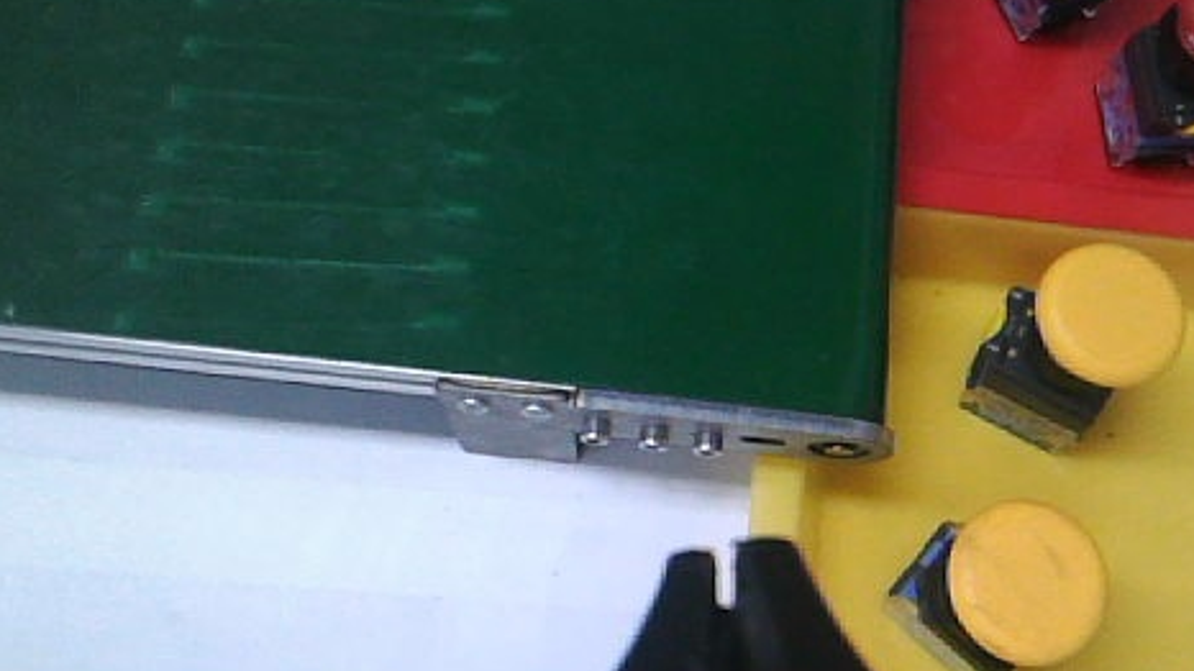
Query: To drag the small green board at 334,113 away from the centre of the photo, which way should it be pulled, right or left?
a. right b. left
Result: b
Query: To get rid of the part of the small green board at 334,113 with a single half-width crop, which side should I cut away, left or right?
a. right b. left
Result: b
